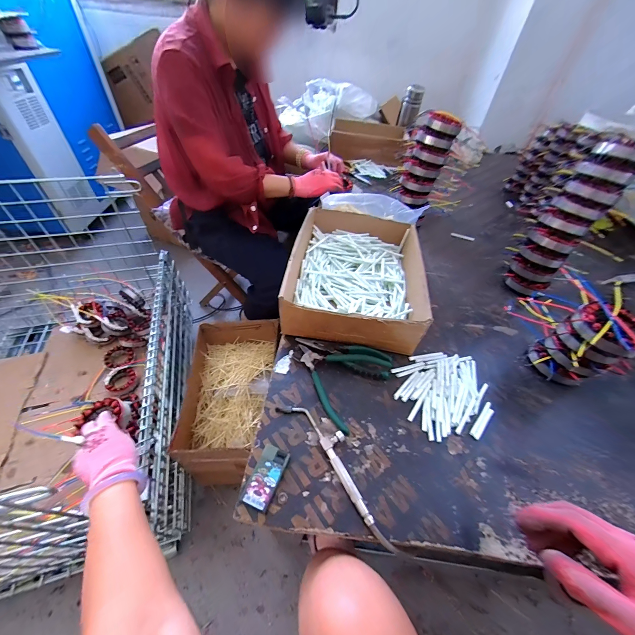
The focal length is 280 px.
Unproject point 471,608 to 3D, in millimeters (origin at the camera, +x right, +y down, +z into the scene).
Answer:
(380, 716, 679)

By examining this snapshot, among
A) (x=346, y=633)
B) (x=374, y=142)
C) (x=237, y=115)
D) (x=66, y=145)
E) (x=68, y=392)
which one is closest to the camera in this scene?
(x=346, y=633)

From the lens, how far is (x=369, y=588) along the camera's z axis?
260 millimetres

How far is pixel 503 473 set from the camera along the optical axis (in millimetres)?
367

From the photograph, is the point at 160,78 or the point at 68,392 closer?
the point at 160,78

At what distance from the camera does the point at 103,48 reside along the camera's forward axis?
1.40m

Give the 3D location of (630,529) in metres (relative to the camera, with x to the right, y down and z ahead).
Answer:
(0.380, 0.258, 0.335)

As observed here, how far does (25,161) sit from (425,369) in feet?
5.59

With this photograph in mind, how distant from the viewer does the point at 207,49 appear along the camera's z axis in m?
0.62

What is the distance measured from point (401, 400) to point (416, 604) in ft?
2.08

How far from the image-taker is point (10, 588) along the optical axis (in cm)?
57.4

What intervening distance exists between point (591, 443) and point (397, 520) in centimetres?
32.7

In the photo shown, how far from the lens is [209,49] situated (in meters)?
0.62

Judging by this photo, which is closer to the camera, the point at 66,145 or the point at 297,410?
the point at 297,410

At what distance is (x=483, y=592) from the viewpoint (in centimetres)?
69.9

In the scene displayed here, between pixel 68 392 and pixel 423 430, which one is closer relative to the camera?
pixel 423 430

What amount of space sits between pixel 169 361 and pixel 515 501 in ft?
2.51

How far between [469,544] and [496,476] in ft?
0.31

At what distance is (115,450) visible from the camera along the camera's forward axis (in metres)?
0.40

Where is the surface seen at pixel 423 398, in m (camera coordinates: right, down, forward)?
(0.162, 0.124, 0.423)

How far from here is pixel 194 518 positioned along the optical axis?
75.3 cm

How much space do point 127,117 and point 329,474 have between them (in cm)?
232.4

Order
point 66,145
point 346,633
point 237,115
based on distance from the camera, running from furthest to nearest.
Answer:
point 66,145, point 237,115, point 346,633
